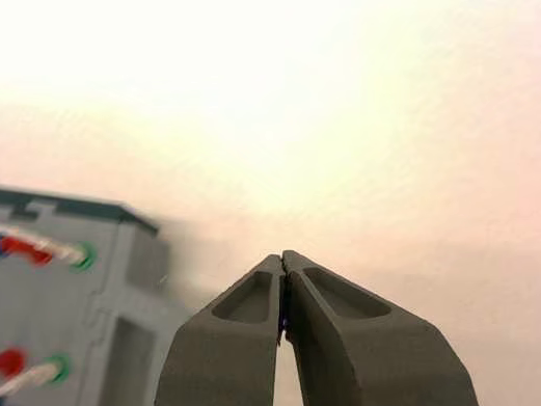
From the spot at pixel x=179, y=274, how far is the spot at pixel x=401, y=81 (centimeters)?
22.4 cm
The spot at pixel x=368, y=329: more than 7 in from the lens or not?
no
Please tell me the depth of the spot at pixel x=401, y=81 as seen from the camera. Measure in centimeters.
34.4 cm
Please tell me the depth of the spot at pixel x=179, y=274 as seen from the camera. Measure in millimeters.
316 mm
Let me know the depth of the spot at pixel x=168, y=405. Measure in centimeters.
7.0 cm
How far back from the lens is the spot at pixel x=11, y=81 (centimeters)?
35.6 cm
